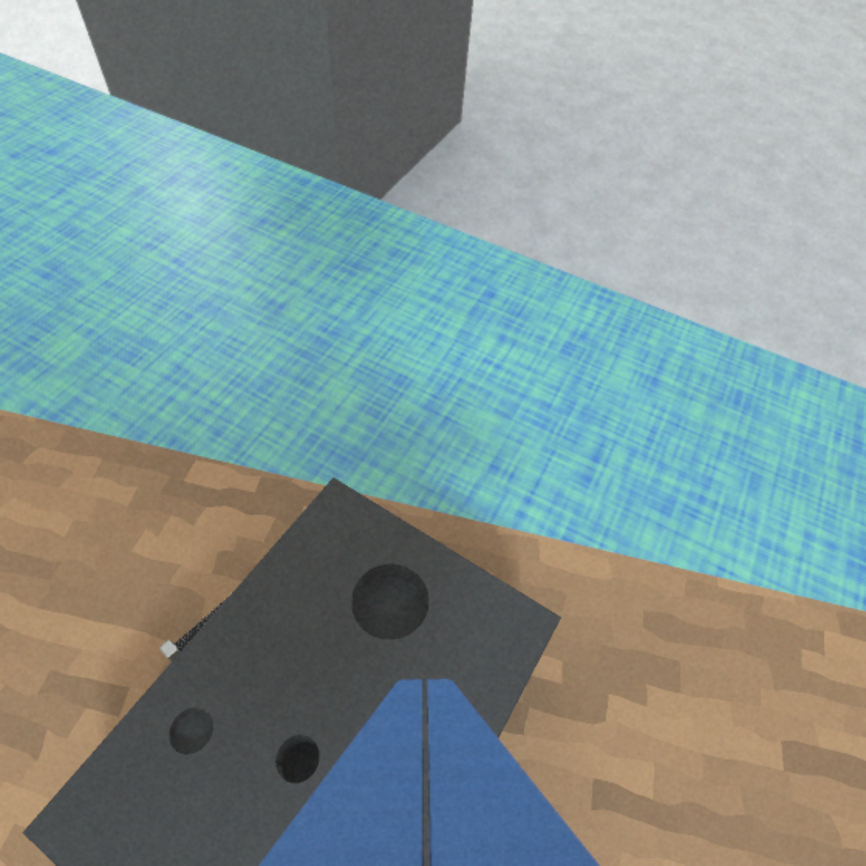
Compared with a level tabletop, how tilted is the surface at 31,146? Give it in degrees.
0°
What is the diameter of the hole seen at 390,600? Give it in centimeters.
2 centimetres
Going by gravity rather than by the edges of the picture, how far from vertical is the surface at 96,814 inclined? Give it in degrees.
90°
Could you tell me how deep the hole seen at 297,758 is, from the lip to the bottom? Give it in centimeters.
1 centimetre
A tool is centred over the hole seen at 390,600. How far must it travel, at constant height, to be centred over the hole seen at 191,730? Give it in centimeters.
6 centimetres
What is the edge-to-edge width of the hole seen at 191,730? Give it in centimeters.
1 centimetre
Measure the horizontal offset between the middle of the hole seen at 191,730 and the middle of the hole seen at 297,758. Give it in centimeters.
3 centimetres
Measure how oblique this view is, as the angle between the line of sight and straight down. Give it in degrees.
35°
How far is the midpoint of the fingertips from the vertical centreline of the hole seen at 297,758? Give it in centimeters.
3 centimetres
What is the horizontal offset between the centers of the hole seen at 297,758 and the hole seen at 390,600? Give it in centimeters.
5 centimetres
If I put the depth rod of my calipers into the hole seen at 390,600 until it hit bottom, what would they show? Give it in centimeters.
1 centimetre
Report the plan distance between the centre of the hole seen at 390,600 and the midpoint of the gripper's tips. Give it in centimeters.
4 centimetres
